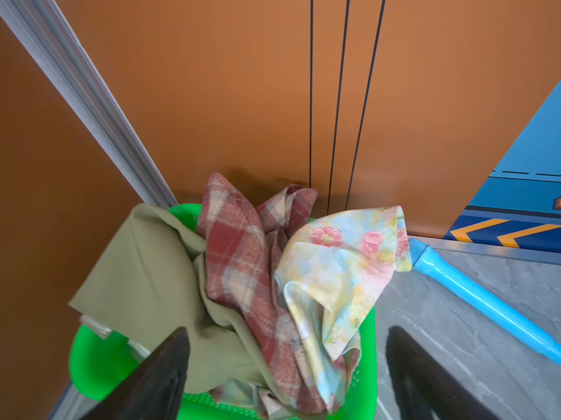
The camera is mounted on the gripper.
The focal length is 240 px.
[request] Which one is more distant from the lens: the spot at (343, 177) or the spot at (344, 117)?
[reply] the spot at (343, 177)
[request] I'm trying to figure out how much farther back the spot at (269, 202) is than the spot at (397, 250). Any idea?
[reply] approx. 6.8 cm
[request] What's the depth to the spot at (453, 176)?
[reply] approx. 36.3 cm
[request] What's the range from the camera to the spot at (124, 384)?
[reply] approx. 6.8 cm
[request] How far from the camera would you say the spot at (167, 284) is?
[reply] approx. 32.6 cm
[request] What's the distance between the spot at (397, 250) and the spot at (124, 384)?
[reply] approx. 30.8 cm
